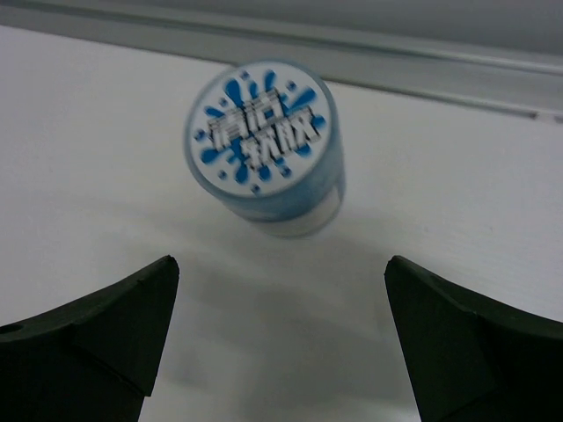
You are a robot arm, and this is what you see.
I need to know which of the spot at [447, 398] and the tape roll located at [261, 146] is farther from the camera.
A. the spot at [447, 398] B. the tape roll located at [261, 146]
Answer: B. the tape roll located at [261, 146]
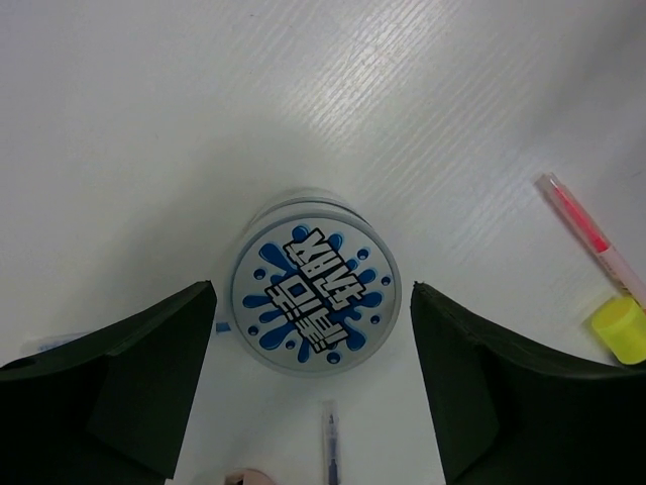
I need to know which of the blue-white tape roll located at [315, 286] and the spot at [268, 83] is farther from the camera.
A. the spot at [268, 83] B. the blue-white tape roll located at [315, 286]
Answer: A. the spot at [268, 83]
